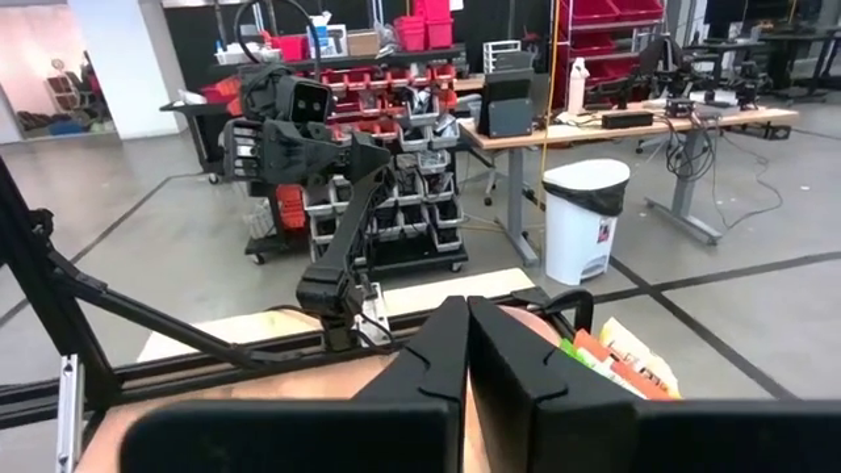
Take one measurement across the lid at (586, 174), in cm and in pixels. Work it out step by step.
Real span ≈ 42.3 cm
Endpoints: (544, 174), (630, 174)
Span in the image = 630 - 544 = 86 px
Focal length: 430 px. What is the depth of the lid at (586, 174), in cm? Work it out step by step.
Distance from the camera = focal length · real span / span in the image = 430 · 42.3 / 86 = 211.5 cm
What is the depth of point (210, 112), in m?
3.679
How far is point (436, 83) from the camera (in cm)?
211.8
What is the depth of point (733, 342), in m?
1.845
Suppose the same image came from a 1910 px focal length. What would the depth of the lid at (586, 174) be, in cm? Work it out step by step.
Distance from the camera = focal length · real span / span in the image = 1910 · 42.3 / 86 = 939.5 cm
